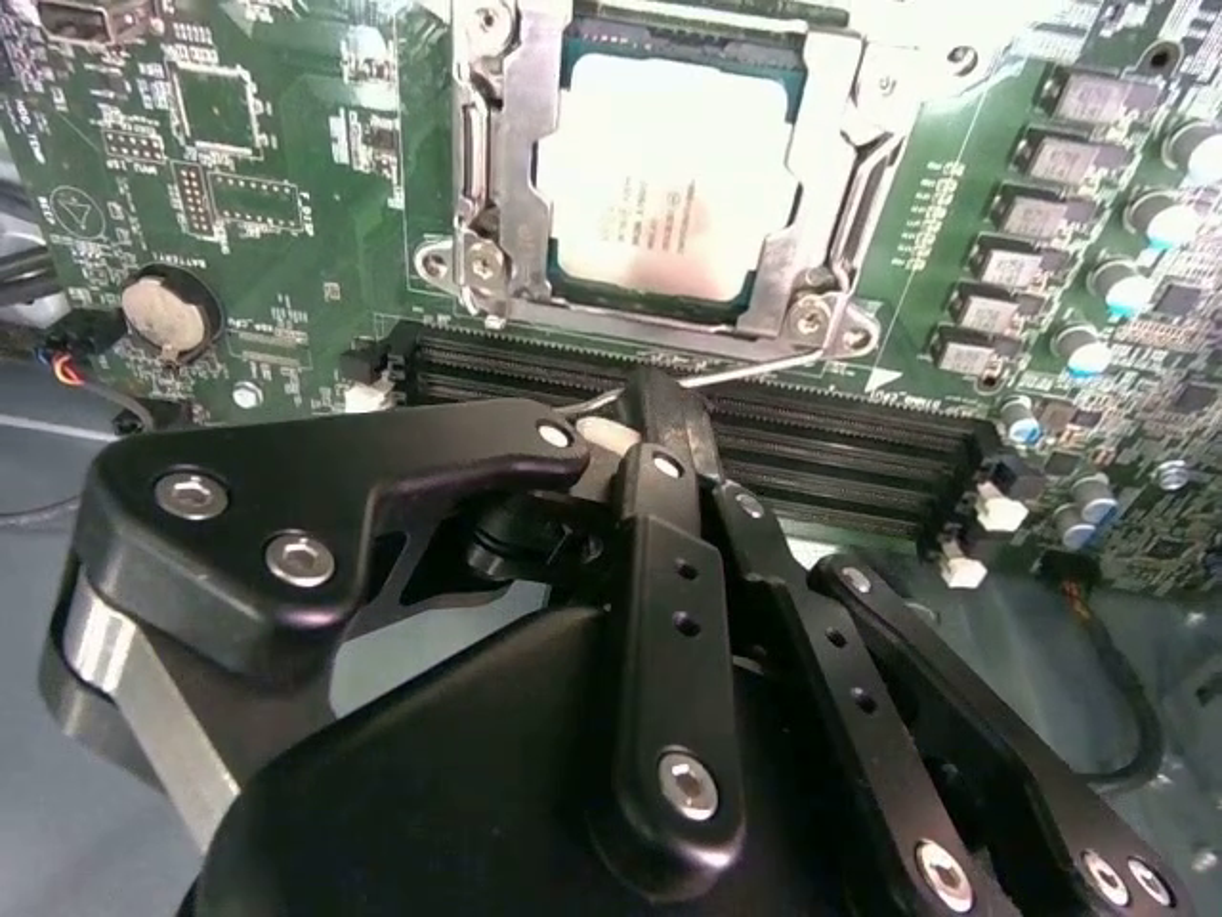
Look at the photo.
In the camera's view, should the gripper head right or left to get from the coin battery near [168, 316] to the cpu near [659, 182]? Right.
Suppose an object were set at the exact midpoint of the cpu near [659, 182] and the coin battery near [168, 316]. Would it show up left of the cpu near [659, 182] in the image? Yes.
